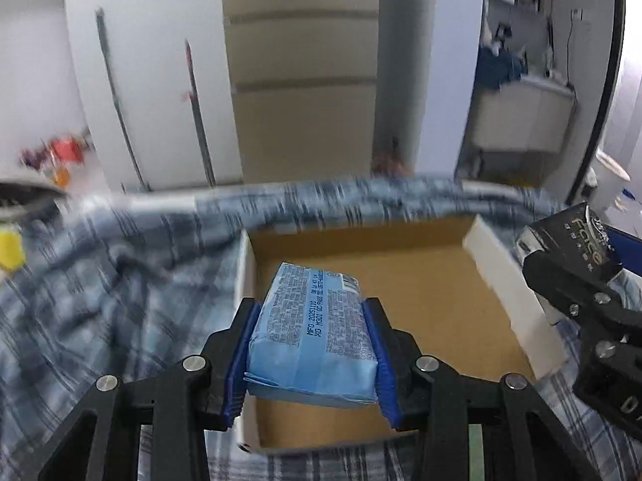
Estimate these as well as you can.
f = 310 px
Input: Does a 0.77 inches opening suffice to grasp the light blue tissue pack across its width?
Options: No | Yes
Output: No
Input: how far the cardboard box at [410, 289] from the beige cabinet at [301, 42]
Options: 10 inches | 68 inches | 36 inches | 19 inches
Output: 36 inches
Input: I'm trying to figure out if the blue plaid cloth or the beige cabinet is closer to the camera. Which?
Options: the beige cabinet | the blue plaid cloth
Output: the blue plaid cloth
Input: Is it the light blue tissue pack or the cardboard box that's closer to the camera?
Options: the light blue tissue pack | the cardboard box
Output: the light blue tissue pack
